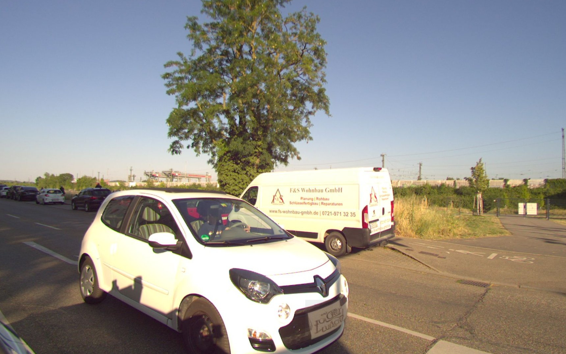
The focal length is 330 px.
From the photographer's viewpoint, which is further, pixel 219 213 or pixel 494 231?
pixel 494 231

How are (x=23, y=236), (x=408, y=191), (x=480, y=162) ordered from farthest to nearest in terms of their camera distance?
(x=480, y=162), (x=408, y=191), (x=23, y=236)

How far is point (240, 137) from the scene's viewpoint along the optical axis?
2133 cm

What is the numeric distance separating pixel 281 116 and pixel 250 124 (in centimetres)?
217

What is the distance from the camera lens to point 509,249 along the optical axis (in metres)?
10.7

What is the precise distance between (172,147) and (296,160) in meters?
8.30

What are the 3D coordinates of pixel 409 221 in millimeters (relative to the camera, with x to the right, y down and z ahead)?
(5017, 1718, 13188)

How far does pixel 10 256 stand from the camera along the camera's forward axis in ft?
22.2

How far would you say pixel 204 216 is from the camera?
173 inches

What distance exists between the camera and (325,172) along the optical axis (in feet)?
31.5

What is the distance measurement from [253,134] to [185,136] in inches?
192

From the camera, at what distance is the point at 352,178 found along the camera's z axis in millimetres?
9011

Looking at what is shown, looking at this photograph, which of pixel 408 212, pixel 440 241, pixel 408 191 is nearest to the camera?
pixel 440 241

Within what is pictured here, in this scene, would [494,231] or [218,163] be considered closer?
[494,231]

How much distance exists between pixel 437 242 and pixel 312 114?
16386 mm

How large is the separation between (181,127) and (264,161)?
5761mm

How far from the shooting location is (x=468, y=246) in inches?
438

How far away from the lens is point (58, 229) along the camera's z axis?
38.3ft

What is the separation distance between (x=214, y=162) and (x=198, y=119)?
3703mm

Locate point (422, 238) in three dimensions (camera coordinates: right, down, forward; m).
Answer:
(5.17, 2.22, 12.32)

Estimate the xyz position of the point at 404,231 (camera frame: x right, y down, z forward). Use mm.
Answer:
(4647, 2011, 12743)

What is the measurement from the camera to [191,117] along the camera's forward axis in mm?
21521

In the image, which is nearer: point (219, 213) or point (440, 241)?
point (219, 213)
